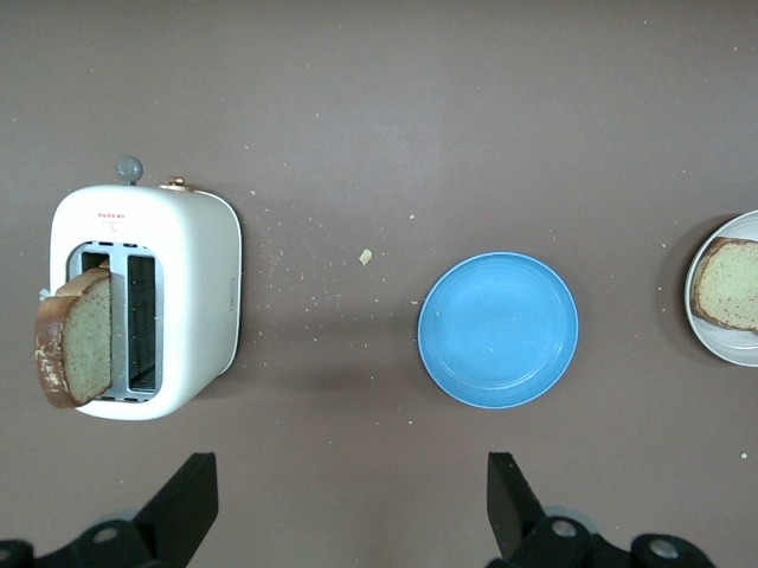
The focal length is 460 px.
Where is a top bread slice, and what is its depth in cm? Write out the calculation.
Location: (72, 330)
Edges: (73, 278), (73, 406)
Size in the image = 406 - 278 = 128 px
Physical size ≈ 10.6 cm
Depth = focal length * physical size / size in the image = 460 * 10.6 / 128 = 38.1 cm
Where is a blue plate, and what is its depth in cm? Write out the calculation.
Location: (499, 322)
Edges: (418, 330), (577, 330)
Size in the image = 577 - 418 = 159 px
Physical size ≈ 19.6 cm
Depth = focal length * physical size / size in the image = 460 * 19.6 / 159 = 56.7 cm
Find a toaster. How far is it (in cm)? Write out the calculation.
Location: (169, 239)
Edges: (145, 187), (145, 419)
Size in the image = 419 - 187 = 232 px
Physical size ≈ 21.7 cm
Depth = focal length * physical size / size in the image = 460 * 21.7 / 232 = 43.0 cm
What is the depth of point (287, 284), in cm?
57.7
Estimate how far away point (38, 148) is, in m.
0.550
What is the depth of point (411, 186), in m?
0.560
